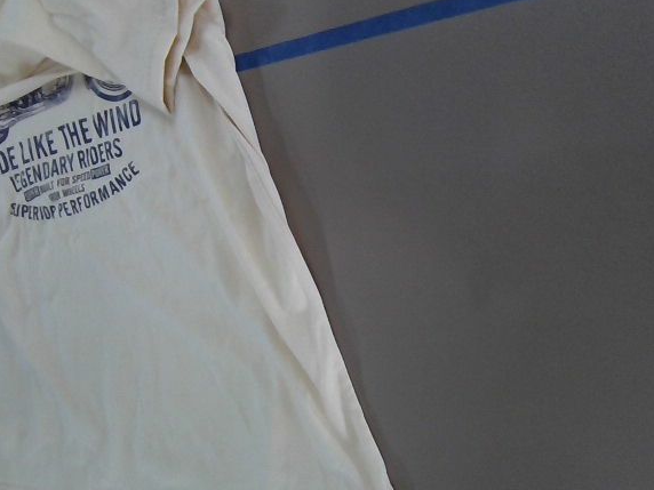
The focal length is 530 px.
I need to know if the point at (520,120) is closer than 50cm to the camera. True or false?
True.
How far does the camera sit from the point at (359,190) in centimeters? A rough figure will do.
Roughly 29cm.
Can you see whether the point at (265,278) or the point at (571,62) is farther from the camera?
The point at (265,278).
With the point at (608,121) as zero, what's the depth of the point at (238,307) in centimeters? A rough figure will do.
Roughly 8cm.
